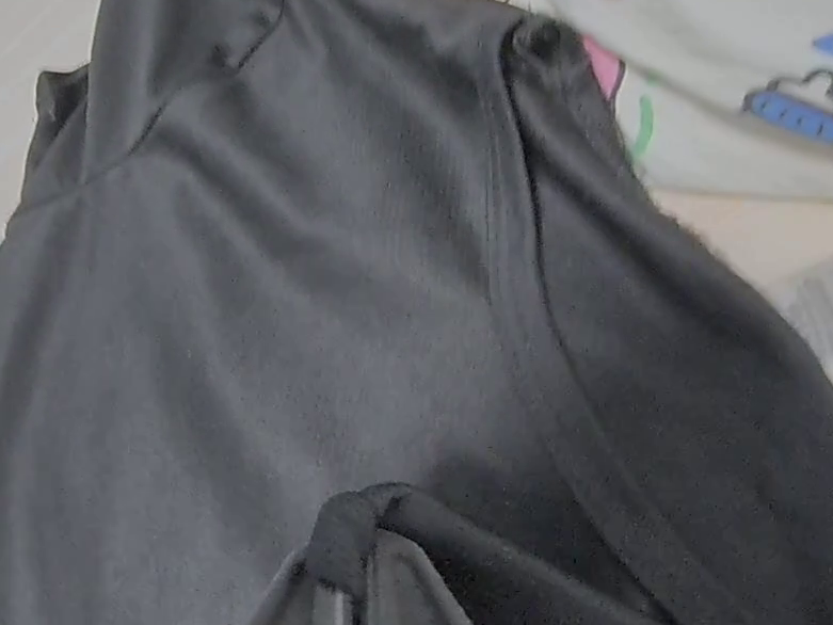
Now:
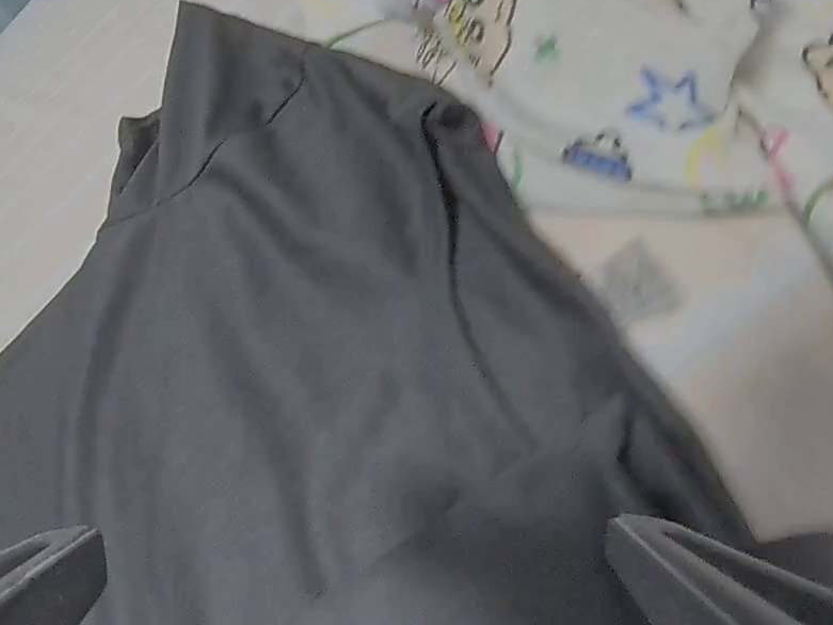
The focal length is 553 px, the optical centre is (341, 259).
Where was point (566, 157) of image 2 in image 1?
[750, 105]
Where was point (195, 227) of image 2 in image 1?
[135, 213]
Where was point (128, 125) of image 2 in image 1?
[50, 82]
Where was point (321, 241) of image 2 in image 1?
[324, 232]
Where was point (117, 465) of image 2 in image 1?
[39, 552]
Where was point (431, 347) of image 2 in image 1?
[522, 401]
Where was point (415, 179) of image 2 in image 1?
[469, 141]
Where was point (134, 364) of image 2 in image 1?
[55, 406]
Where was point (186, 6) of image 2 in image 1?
out of view
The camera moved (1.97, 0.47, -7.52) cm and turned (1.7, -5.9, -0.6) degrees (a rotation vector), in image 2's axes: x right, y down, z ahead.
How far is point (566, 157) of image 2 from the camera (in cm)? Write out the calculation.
Match in image 1: (750, 105)
Lens distortion: too large to triangulate
Depth ≈ 15.7 cm
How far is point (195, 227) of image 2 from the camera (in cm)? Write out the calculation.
Match in image 1: (135, 213)
Lens distortion: small
Corrected for the turn = (135, 213) rotated by (-1.7, 5.9, 0.6) degrees = (198, 229)
Disparity in x = 198 - 195 = 3 px, too small to triangulate
Depth ≈ 28.0 cm
